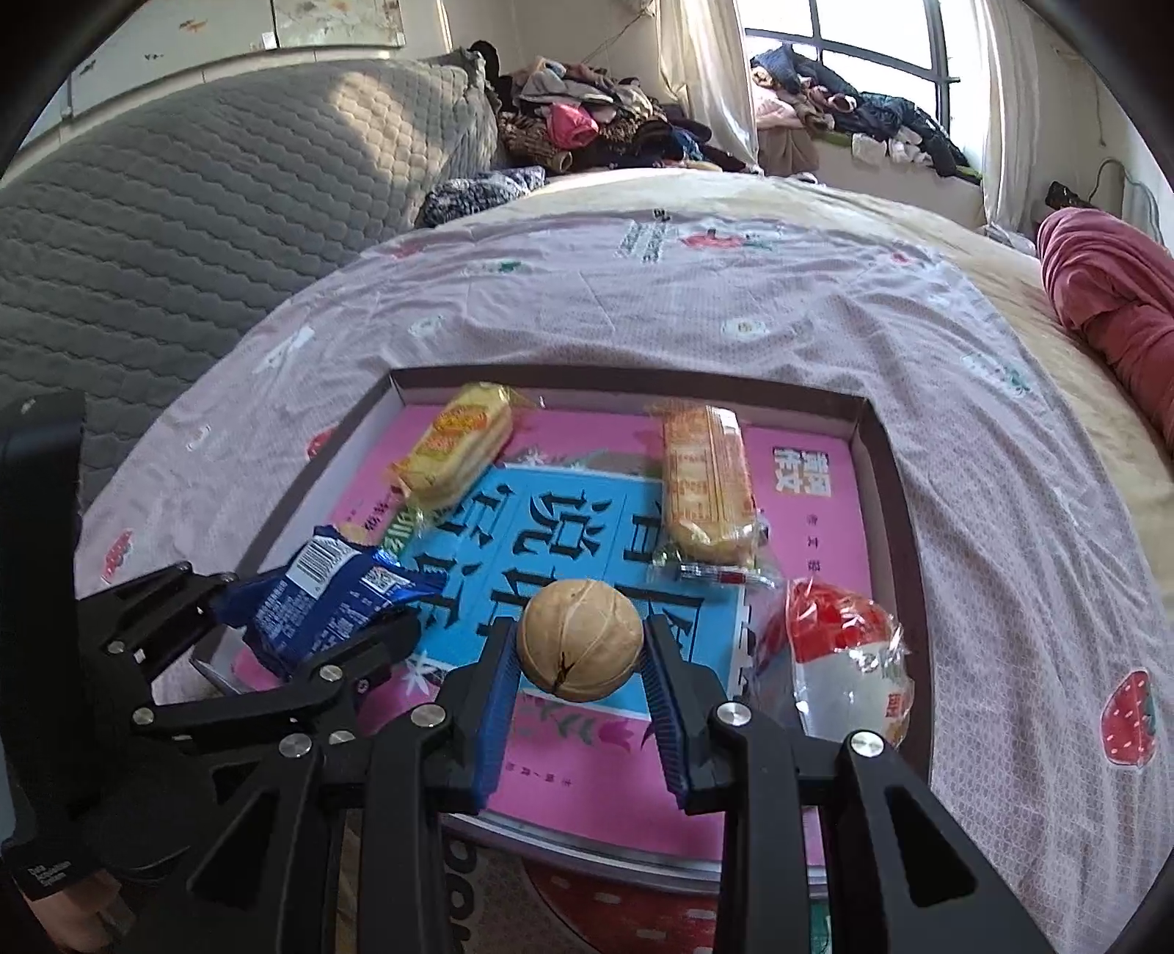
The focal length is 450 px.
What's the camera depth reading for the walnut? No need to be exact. 4 inches
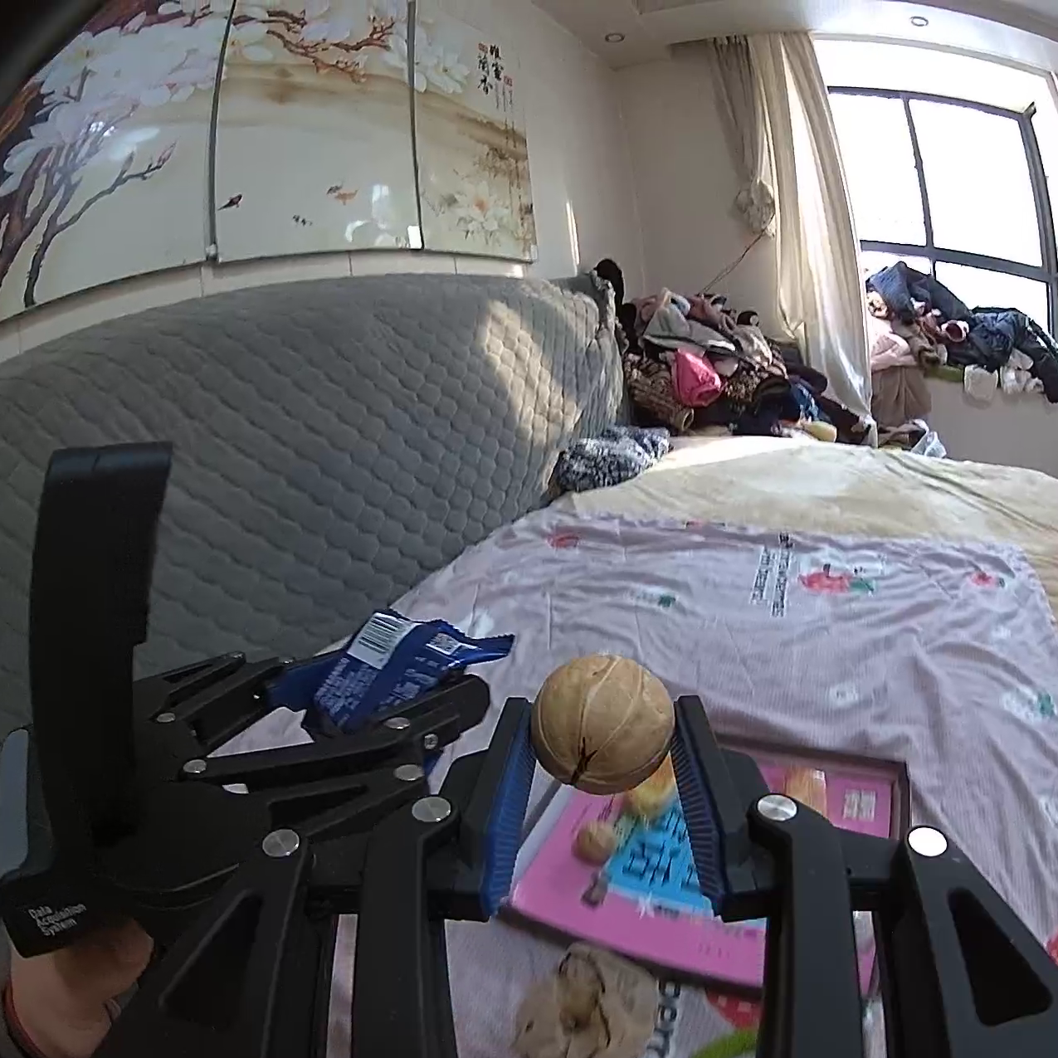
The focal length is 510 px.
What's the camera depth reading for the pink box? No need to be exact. 12 inches
